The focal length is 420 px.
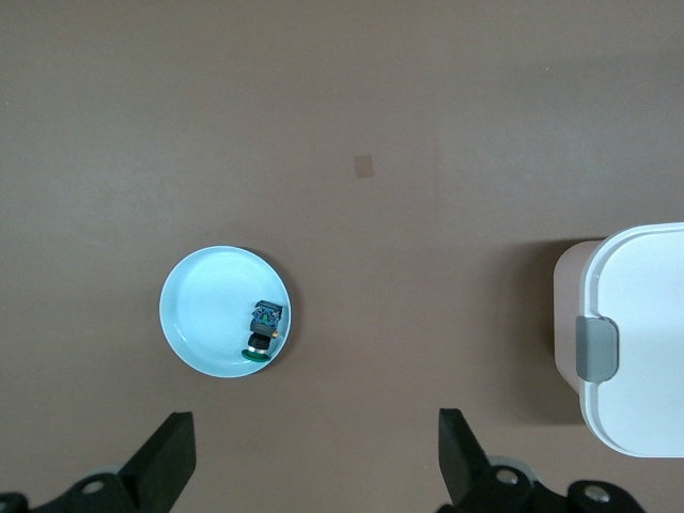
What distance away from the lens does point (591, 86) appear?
1.728ft

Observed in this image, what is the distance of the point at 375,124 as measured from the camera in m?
0.549

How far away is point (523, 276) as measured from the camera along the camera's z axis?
55.5 cm

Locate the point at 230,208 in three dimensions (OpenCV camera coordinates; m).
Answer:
(-0.159, -0.072, 0.573)

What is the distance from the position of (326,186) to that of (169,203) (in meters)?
0.223

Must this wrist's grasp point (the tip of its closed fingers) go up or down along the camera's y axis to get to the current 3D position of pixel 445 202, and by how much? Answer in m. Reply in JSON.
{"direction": "up", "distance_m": 0.141}

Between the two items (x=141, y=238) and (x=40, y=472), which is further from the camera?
(x=40, y=472)

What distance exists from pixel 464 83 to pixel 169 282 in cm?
47.8

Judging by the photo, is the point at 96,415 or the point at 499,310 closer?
the point at 499,310

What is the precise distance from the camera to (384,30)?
537 millimetres

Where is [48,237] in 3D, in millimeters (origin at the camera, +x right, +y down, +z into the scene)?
(-430, -34, 595)

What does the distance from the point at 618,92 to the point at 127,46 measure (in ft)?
2.141

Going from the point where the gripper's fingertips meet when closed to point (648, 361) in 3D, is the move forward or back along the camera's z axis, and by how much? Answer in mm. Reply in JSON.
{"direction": "forward", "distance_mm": 241}

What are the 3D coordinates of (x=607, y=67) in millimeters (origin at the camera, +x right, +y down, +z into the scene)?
(334, -247, 523)

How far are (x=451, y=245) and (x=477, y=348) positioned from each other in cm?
14.8

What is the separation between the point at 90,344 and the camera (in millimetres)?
607

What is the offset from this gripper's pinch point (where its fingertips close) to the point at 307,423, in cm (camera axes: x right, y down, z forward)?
(-4.5, 17.2, 43.2)

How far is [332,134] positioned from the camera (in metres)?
0.554

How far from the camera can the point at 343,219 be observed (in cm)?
56.4

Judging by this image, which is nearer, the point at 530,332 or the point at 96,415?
the point at 530,332

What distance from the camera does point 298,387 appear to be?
1.940 ft

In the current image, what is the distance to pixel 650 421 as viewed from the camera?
0.412 metres

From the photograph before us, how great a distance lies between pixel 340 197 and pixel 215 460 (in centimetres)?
42.8

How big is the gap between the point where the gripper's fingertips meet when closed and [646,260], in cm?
38.5

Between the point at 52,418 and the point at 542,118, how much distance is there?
82.3 cm
